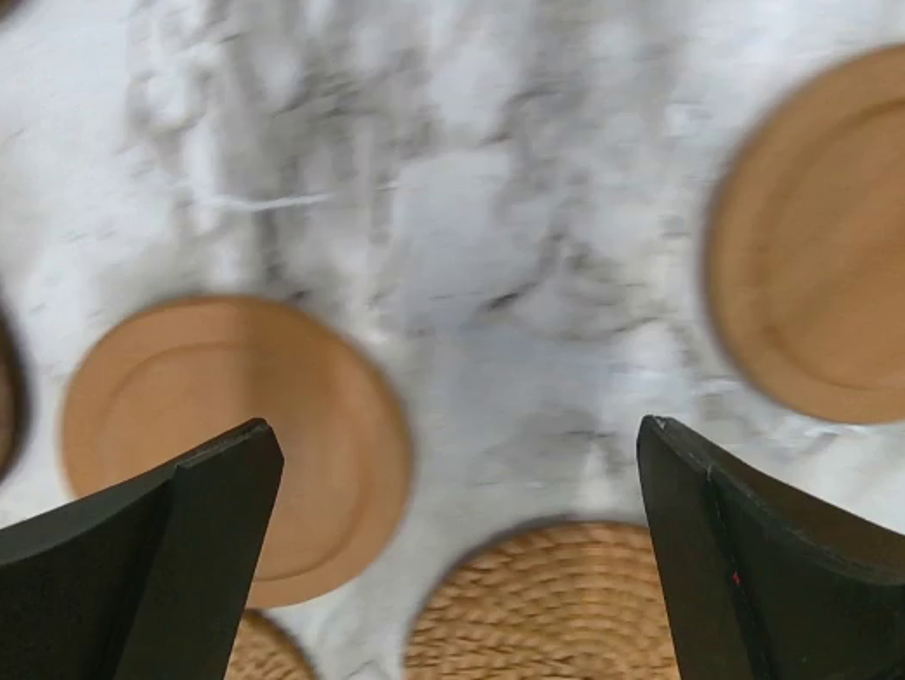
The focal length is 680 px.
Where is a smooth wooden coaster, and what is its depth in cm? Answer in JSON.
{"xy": [874, 245], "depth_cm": 15.8}
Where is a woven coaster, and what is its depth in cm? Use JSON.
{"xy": [540, 653], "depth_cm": 19.9}
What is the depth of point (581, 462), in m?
0.183
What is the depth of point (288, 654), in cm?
19.9
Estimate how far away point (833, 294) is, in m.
0.162
